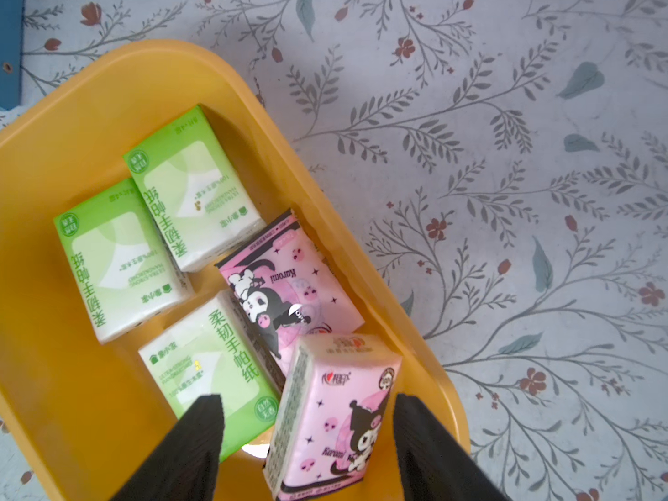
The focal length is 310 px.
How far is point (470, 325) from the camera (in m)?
0.194
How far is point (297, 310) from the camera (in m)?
0.166
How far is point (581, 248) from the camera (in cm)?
19.6
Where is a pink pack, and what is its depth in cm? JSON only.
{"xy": [327, 419], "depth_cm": 13.6}
